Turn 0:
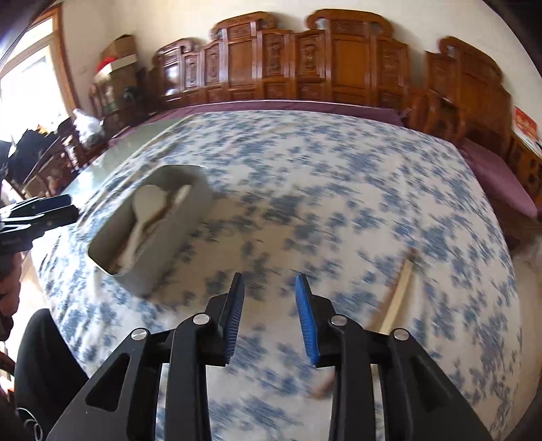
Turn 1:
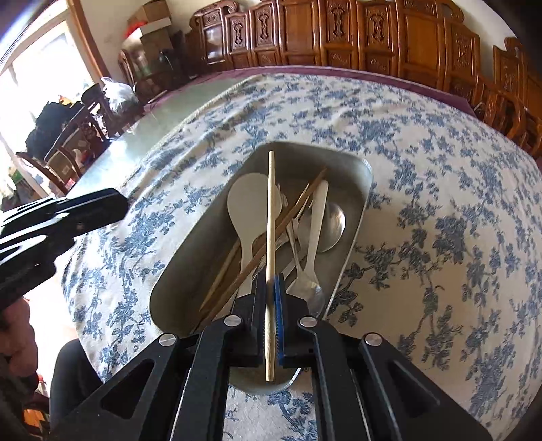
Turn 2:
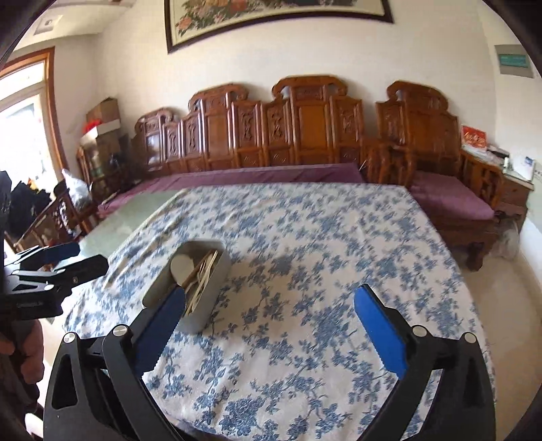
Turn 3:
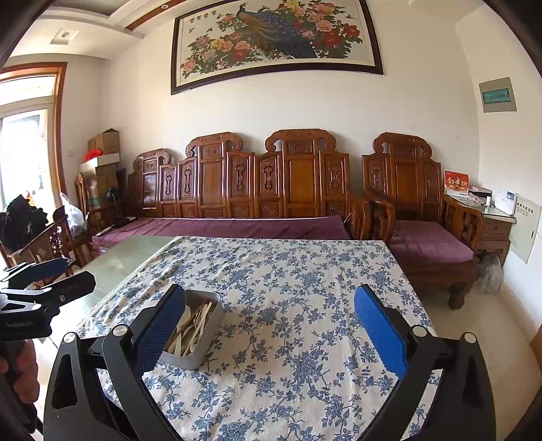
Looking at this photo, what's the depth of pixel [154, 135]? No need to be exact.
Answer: 166 cm.
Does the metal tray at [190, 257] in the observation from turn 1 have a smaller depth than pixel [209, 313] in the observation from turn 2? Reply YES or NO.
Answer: YES.
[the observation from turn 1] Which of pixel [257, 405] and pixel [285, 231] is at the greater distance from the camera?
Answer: Pixel [285, 231].
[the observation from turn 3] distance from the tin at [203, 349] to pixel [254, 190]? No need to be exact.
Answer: 130 cm.
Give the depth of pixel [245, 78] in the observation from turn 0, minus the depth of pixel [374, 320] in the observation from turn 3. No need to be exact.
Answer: 105 cm.
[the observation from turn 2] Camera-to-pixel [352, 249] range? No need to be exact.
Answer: 46 cm.
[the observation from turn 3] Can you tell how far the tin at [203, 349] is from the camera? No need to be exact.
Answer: 37 cm.
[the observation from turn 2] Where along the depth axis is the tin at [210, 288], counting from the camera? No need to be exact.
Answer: 36 cm.
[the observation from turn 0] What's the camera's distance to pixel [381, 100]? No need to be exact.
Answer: 90 cm.
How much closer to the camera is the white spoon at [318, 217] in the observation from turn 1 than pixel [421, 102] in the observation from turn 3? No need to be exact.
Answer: 92 cm.
